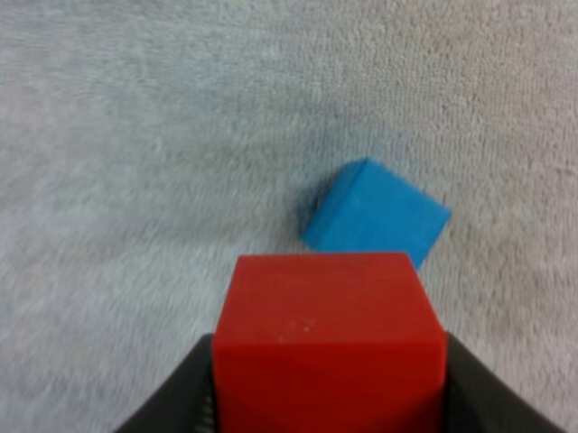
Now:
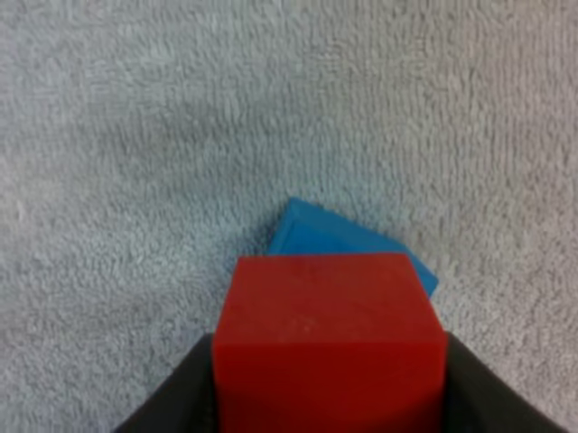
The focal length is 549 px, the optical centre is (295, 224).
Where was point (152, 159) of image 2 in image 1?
[256, 121]
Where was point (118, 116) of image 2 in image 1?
[239, 88]
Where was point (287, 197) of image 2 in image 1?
[343, 163]
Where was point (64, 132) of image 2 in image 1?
[202, 93]
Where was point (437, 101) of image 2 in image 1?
[450, 112]
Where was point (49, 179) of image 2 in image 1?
[183, 124]
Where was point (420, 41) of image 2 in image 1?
[443, 71]
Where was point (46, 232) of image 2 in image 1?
[172, 161]
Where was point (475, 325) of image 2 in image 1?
[459, 275]
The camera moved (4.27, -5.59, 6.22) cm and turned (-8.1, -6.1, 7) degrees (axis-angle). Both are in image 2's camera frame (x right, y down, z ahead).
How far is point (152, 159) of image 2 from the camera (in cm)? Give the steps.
Match in image 1: (256, 121)
Lens distortion: small
With the camera's turn undone = (256, 121) rotated by (8.1, 6.1, -7) degrees = (297, 41)
Shift in x = 297 - 152 = 145 px
Pixels from centre = 297 - 295 = 2 px
Depth = (focal length * move right - pixels from centre * move ahead) / shift = (549 * 4.27 - 2 * 6.22) / 145 = (2344.23 - 12.44) / 145 = 2331.79 / 145 = 16.1 cm
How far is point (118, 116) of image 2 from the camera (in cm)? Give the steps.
Match in image 1: (239, 88)
Lens distortion: small
With the camera's turn undone = (239, 88) rotated by (8.1, 6.1, -7) degrees = (275, 8)
Shift in x = 275 - 118 = 157 px
Pixels from centre = 275 - 295 = -20 px
Depth = (focal length * move right - pixels from centre * move ahead) / shift = (549 * 4.27 - (-20) * 6.22) / 157 = (2344.23 - (-124.4)) / 157 = 2468.63 / 157 = 15.7 cm
